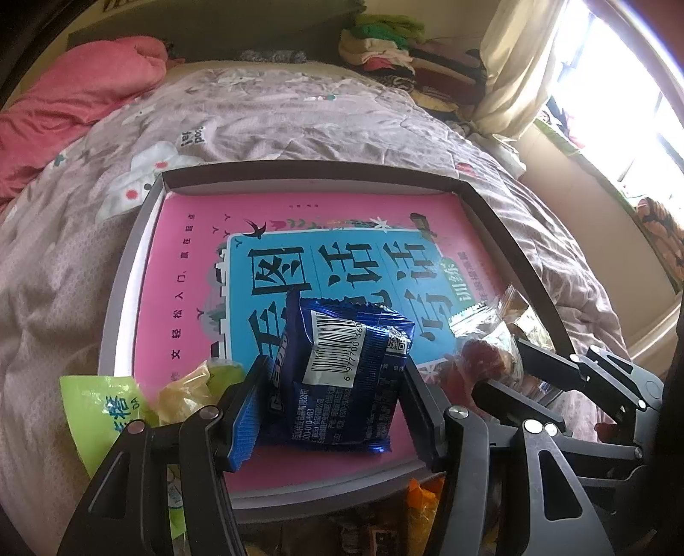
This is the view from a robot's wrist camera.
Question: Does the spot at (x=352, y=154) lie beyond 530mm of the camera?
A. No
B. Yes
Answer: A. No

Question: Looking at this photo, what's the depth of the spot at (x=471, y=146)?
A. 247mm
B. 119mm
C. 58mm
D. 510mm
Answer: D. 510mm

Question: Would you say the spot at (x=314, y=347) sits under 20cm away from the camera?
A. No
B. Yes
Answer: B. Yes

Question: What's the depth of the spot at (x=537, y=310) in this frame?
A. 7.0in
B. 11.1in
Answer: A. 7.0in

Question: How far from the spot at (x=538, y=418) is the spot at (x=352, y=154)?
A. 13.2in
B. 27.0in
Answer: A. 13.2in

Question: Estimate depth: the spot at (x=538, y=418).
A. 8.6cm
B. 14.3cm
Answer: A. 8.6cm

